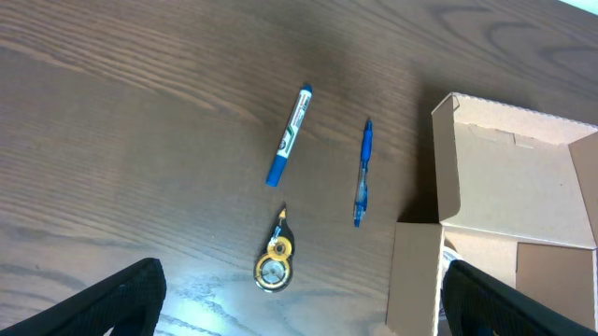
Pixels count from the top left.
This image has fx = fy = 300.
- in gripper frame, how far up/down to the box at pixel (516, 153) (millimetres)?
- Down: 64mm.
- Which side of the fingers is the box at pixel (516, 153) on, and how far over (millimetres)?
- Right: 246mm.
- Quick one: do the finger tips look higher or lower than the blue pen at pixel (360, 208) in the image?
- Lower.
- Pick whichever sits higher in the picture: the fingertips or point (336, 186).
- Point (336, 186).
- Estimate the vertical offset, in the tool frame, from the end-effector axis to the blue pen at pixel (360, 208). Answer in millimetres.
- Down: 149mm.
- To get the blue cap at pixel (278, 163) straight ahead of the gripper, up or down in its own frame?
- Down.
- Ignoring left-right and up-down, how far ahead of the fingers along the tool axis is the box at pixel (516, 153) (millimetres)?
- About 247mm.
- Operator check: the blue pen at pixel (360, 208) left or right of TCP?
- Right.
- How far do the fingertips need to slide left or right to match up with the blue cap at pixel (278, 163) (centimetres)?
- Left: 2.8cm.
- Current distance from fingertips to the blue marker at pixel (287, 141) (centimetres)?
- About 29.7cm.
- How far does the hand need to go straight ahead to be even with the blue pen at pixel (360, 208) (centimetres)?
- About 26.2cm.
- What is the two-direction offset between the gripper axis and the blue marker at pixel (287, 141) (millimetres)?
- Left: 18mm and down: 66mm.
